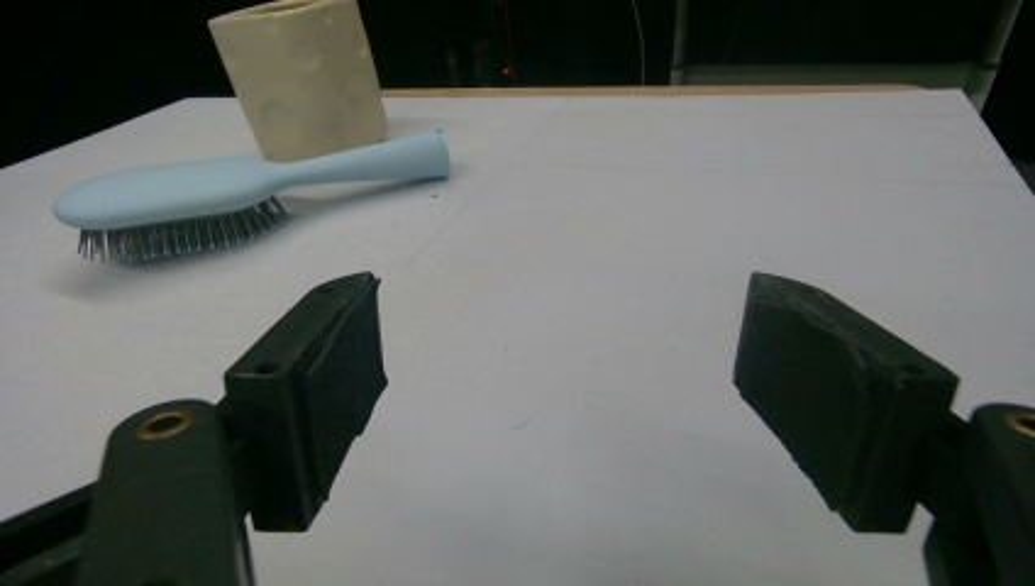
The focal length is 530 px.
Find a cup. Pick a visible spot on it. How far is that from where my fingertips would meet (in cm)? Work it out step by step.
Where the fingertips would meet: at (558, 323), depth ≈ 11.2 cm
Cup: at (291, 45), depth ≈ 33.3 cm
Ahead = object depth - fingertip depth = 33.3 - 11.2 = 22.1 cm
Right of the fingertips ≈ -15.1 cm
Down from the fingertips ≈ -16.3 cm
Total distance = √(ahead² + right² + down²) = √(22.1² + (-15.1)² + (-16.3)²) = 31.3 cm
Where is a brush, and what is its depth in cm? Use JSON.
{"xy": [174, 211], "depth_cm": 28.4}
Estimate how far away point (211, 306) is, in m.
0.262
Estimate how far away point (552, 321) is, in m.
0.221
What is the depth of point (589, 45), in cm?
162.9
